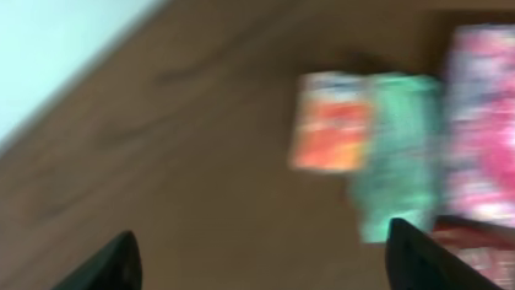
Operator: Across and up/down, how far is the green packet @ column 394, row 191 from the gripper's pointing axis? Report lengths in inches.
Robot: 3.5 inches right / 3.1 inches down
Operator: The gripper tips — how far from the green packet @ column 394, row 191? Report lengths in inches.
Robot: 7.3 inches
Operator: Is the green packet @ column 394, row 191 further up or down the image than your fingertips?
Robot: up
